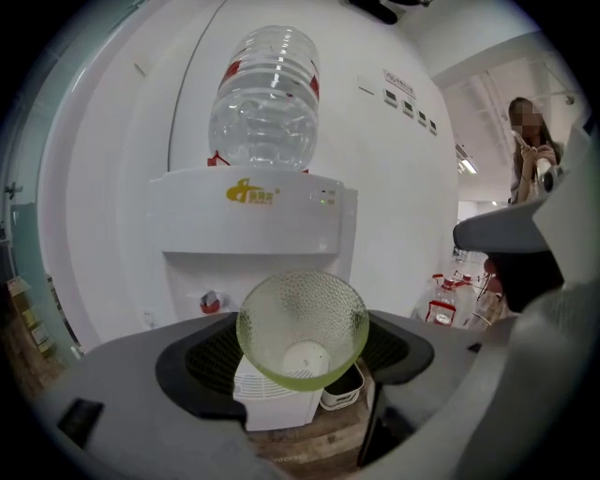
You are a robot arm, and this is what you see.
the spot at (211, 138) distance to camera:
8 inches.
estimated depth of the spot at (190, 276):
7 inches.
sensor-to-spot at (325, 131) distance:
17 inches.
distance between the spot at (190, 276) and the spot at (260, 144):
10 inches.
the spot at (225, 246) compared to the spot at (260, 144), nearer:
The spot at (225, 246).
